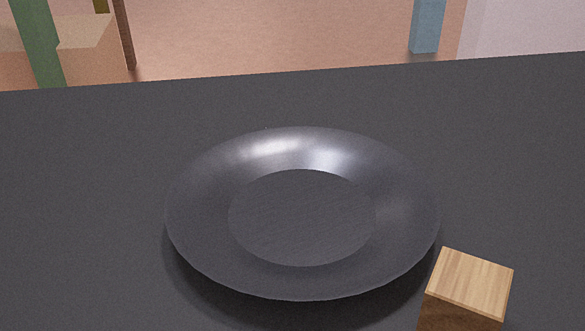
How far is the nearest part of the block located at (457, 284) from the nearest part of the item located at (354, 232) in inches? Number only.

0.3

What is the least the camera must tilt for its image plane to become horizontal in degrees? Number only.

55

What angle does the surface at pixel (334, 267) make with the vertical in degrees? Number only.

64

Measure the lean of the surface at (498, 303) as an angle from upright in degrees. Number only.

90

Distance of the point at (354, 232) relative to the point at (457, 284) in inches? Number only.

3.1

